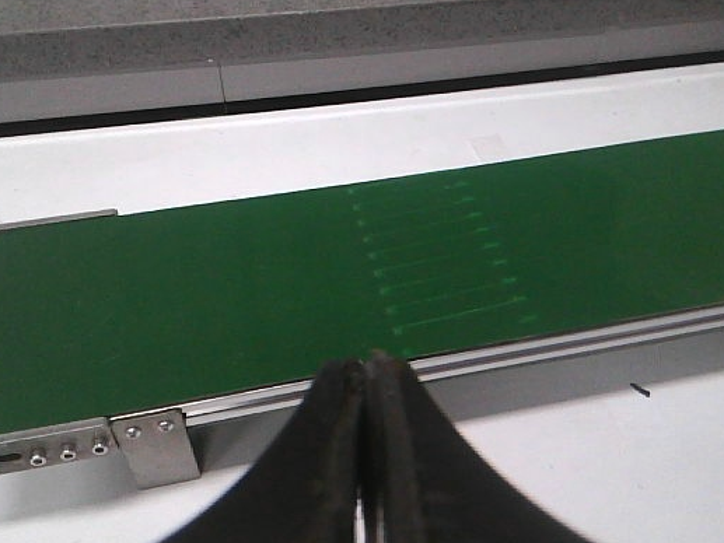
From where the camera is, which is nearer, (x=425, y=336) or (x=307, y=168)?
(x=425, y=336)

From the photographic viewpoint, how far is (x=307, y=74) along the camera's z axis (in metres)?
0.622

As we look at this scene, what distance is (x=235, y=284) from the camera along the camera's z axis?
39.9 centimetres

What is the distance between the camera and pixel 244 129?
61.9 cm

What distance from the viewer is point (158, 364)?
14.19 inches

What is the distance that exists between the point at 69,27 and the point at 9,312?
0.274 meters

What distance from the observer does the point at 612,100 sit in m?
0.653

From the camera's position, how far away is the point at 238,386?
0.351 m

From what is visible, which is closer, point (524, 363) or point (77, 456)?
point (77, 456)

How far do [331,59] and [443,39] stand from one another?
0.103 metres

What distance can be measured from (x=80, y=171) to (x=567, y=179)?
392mm

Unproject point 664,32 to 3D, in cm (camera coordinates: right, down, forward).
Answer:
(29.1, -23.0, 65.9)

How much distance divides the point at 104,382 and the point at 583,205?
30.6cm

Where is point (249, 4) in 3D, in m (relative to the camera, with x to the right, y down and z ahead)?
(-0.094, -0.225, 0.574)

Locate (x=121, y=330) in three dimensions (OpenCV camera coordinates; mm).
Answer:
(-131, 32, 376)

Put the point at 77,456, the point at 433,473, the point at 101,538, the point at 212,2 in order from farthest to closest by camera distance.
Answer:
the point at 212,2 → the point at 101,538 → the point at 77,456 → the point at 433,473

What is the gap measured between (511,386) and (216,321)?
0.617ft

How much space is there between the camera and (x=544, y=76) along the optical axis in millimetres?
672

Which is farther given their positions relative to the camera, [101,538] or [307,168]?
[307,168]

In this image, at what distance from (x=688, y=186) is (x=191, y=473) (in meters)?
0.359

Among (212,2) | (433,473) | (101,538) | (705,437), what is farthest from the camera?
(212,2)

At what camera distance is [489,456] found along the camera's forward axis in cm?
40.1

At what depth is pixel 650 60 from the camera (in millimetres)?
685
